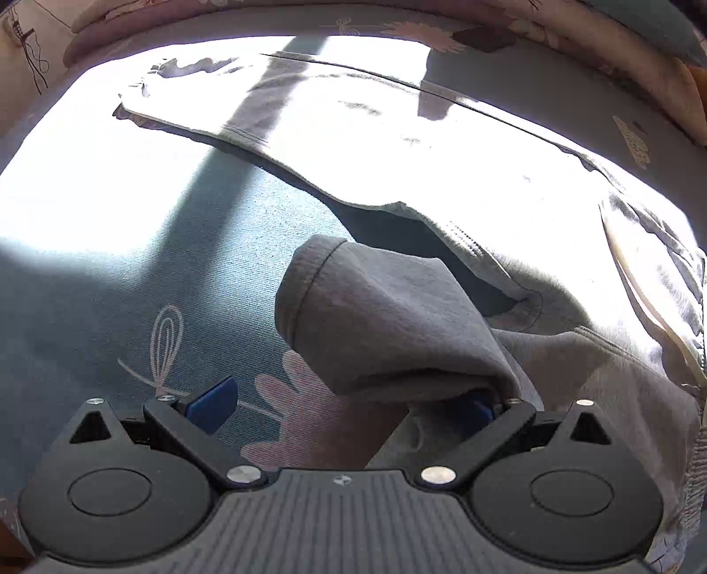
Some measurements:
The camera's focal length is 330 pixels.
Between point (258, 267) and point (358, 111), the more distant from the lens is point (358, 111).
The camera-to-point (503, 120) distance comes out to 0.33 metres.
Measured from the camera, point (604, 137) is 0.34 metres away.
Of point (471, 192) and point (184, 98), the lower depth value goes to point (471, 192).
